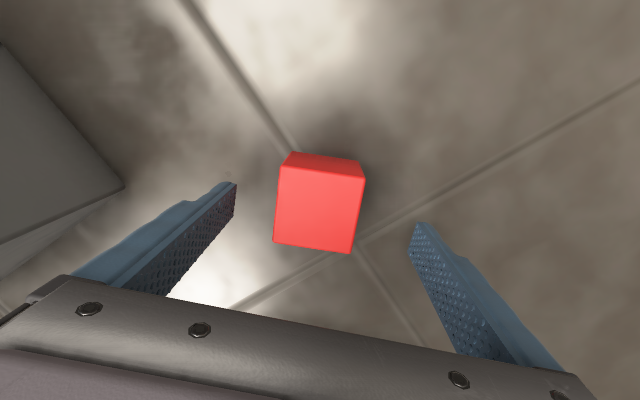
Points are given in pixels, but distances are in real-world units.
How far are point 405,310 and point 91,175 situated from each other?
0.849 feet

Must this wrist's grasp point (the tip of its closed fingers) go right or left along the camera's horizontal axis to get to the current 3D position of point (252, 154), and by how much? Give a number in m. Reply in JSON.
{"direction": "left", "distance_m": 0.052}

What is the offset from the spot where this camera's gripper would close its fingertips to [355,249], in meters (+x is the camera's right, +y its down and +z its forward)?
(0.025, 0.027, 0.037)

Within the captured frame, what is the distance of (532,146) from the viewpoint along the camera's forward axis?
0.704ft

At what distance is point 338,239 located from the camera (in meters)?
0.188

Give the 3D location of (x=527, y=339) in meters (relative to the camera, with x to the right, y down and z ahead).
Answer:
(0.071, 0.048, 0.106)

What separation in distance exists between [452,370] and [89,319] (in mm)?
80

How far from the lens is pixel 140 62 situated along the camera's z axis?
0.207 meters

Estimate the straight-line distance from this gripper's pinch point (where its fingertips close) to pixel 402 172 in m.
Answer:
0.068

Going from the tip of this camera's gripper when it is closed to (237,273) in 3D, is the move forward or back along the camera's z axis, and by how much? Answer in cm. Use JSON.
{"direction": "forward", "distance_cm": 4.8}

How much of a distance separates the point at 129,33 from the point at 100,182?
0.101 metres

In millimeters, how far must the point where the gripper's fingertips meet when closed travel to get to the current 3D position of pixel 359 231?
44

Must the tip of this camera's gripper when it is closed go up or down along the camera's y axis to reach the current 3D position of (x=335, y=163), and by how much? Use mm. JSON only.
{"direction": "up", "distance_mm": 36}

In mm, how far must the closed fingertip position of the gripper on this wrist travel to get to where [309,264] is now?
60

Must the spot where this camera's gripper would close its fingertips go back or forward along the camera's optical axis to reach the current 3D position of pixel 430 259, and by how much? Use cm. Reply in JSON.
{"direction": "back", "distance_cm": 3.6}

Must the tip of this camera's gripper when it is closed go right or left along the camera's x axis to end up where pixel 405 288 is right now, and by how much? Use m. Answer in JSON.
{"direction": "right", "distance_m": 0.068}

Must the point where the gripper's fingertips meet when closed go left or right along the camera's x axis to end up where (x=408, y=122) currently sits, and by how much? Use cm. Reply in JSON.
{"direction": "right", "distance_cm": 5.8}

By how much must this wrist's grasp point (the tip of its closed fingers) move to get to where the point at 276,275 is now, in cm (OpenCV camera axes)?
(-3.9, 5.0, 4.8)

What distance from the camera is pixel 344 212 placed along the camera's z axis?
182mm

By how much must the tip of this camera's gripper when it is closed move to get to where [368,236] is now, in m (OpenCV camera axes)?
(0.035, 0.016, 0.033)
